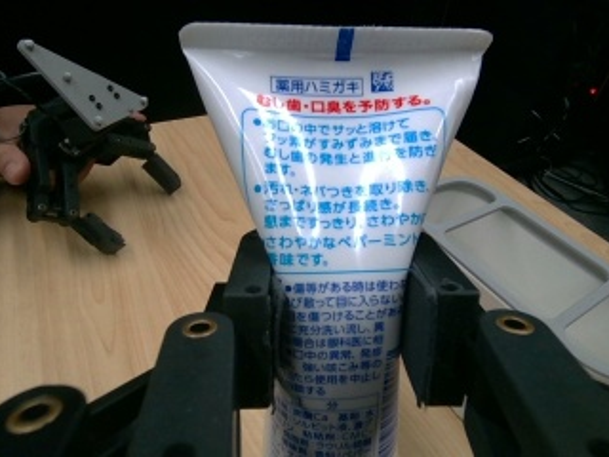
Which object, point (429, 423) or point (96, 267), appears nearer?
point (429, 423)

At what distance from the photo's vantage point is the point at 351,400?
8.5 cm

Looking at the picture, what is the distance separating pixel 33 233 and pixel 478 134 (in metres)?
1.765

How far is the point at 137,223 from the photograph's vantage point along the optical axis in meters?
0.387

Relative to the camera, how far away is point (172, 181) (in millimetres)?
413

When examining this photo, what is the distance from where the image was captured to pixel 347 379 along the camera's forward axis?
8.4 cm

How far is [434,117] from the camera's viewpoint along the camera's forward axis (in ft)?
0.254

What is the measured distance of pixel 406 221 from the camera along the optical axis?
3.12 inches

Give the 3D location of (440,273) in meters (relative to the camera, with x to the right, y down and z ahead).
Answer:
(0.026, 0.008, 0.078)

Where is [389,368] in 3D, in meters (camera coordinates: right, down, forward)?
(0.018, 0.029, 0.086)

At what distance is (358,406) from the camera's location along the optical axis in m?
0.085

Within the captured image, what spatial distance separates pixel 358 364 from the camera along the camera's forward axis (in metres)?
0.083

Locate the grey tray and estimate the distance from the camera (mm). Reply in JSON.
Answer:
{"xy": [554, 277], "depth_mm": 259}

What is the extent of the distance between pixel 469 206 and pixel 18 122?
14.20 inches

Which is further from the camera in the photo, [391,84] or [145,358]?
[145,358]

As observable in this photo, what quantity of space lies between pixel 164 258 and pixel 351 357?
30.5cm

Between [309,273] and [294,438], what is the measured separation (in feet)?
0.123

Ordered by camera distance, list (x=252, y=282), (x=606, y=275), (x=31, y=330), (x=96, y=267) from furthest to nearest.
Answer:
(x=96, y=267) → (x=31, y=330) → (x=606, y=275) → (x=252, y=282)

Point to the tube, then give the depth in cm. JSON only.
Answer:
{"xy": [345, 172], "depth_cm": 7.7}
